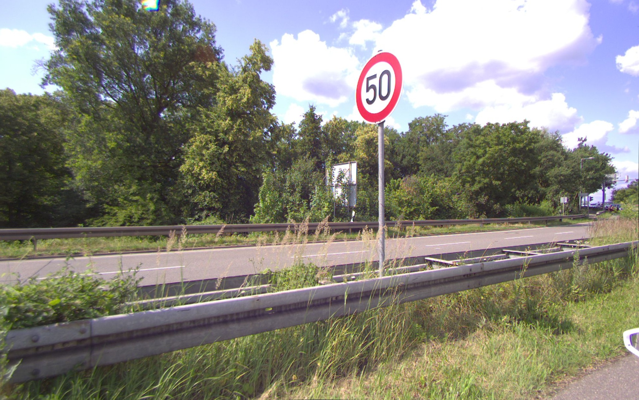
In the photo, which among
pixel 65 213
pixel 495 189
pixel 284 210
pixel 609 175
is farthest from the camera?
pixel 609 175

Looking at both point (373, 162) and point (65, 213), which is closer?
point (65, 213)

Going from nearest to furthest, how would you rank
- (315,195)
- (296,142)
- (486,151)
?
(315,195) < (486,151) < (296,142)

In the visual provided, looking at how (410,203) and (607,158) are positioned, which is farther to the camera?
(607,158)

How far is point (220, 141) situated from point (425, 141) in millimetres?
48038

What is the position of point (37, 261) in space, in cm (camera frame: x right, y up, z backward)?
(-745, -148, -857)

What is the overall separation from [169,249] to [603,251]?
1163cm

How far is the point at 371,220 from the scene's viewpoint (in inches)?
675

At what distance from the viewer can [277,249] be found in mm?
11047

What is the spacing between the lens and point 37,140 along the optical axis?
25956 mm

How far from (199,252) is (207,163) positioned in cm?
1000

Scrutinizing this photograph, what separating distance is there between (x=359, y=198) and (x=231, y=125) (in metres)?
9.07

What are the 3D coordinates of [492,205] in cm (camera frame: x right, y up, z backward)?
(1466, -29, -2822)

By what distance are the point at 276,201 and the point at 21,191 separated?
18.6 m

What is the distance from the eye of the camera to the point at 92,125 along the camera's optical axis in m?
18.9

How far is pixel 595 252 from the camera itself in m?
6.11

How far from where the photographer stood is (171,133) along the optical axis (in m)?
22.5

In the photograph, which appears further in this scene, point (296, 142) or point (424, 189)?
point (296, 142)

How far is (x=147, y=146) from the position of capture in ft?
66.2

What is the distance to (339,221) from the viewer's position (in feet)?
52.9

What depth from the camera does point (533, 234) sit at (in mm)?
16610

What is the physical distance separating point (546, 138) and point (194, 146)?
42.0m

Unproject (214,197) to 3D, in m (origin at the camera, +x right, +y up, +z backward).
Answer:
(-6.30, 0.30, -19.13)
